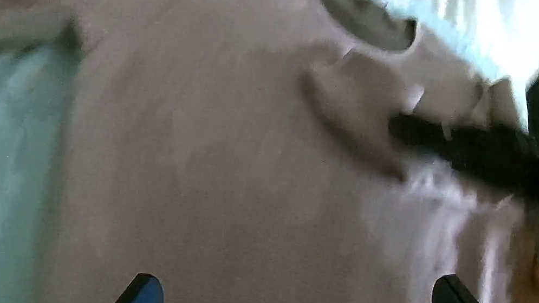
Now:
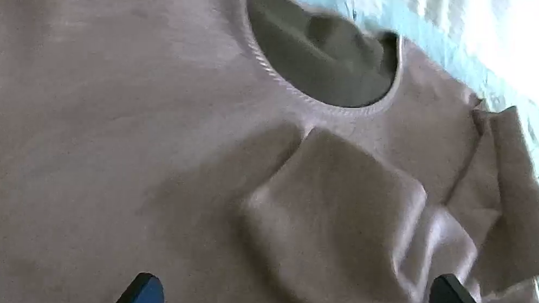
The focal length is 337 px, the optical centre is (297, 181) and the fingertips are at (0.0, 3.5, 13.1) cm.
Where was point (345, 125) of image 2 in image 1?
[373, 56]
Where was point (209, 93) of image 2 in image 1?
[289, 19]
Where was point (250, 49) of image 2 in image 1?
[316, 3]
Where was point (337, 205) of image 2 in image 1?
[364, 85]
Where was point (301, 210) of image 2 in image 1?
[342, 84]
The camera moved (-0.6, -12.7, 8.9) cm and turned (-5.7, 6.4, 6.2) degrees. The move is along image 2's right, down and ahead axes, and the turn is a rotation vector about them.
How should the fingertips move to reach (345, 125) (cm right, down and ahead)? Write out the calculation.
Same point in image 1: (373, 56)
Lens distortion: too large to triangulate
Estimated depth ≈ 22.9 cm
Right of the camera = (x − centre x) × depth / focal length = (345 − 297) × 22.9 / 337 = 3.3 cm
Down from the camera = (y − centre y) × depth / focal length = (125 − 181) × 22.9 / 337 = -3.8 cm
From the fingertips = (right, down, depth) − fingertips = (3.3, -3.8, 22.9) − (0.0, 3.5, 13.1) = (3.3, -7.3, 9.8) cm
Would closing now pinch that exact spot? no
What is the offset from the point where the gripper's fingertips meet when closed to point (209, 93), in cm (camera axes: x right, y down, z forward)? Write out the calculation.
Same point in image 1: (289, 19)
Lens distortion: too large to triangulate
Estimated depth ≈ 18.2 cm
Right of the camera ≈ -5.0 cm
Down from the camera ≈ -5.0 cm
From the fingertips = (right, down, depth) − fingertips = (-5.0, -5.0, 18.2) − (0.0, 3.5, 13.1) = (-5.0, -8.5, 5.1) cm
Would closing now pinch that exact spot? no
